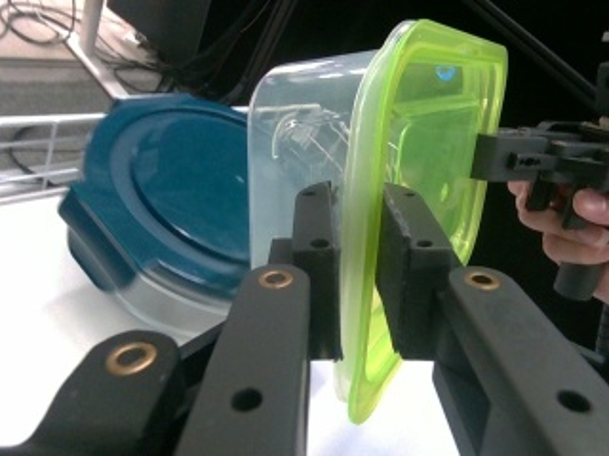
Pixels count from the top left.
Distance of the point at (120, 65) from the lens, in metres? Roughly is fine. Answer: about 1.88 m
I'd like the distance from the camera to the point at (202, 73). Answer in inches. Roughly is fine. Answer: about 81 in
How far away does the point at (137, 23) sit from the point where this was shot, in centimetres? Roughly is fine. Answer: about 212 cm
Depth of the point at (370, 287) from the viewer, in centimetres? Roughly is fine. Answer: about 11 cm
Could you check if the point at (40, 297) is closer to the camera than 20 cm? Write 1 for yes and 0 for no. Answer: 0
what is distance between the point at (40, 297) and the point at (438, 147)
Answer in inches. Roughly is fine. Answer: about 14 in
